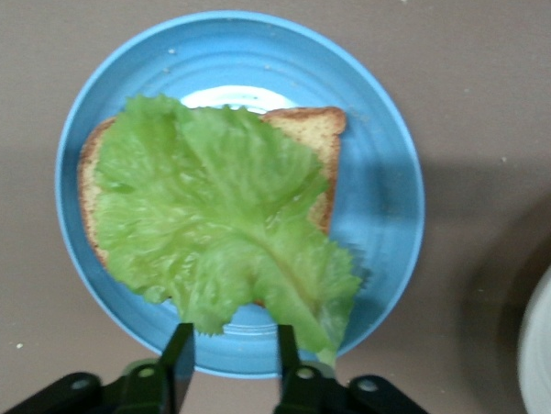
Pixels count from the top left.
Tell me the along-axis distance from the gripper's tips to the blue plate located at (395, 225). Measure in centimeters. 2.2 cm
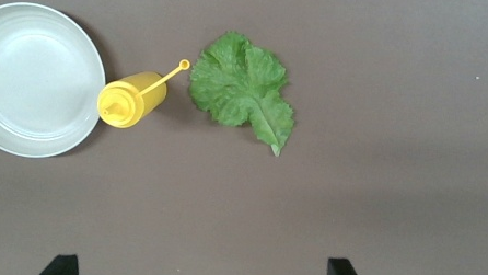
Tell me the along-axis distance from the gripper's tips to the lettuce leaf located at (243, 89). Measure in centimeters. 39.0 cm
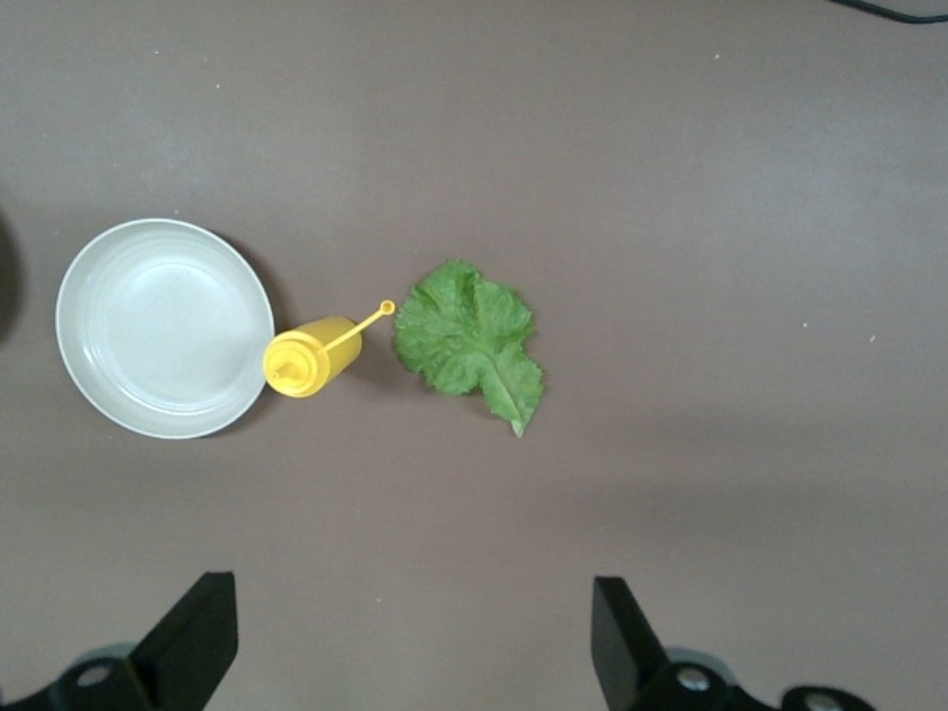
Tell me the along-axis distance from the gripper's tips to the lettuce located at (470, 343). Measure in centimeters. 39.4 cm
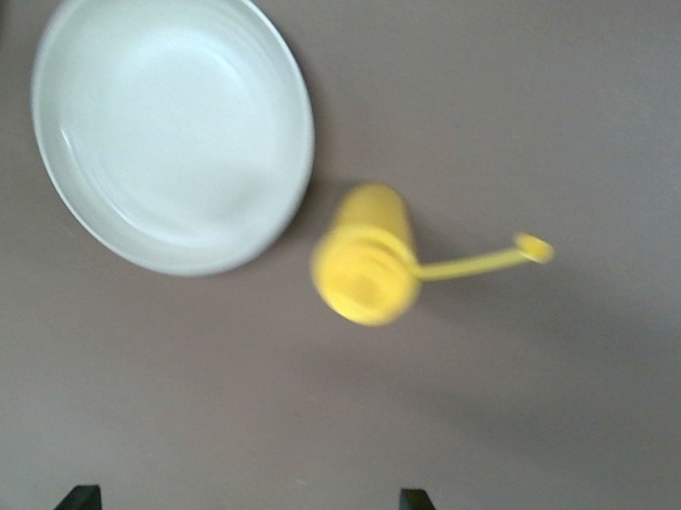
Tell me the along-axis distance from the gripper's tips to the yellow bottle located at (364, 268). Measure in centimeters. 8.9 cm
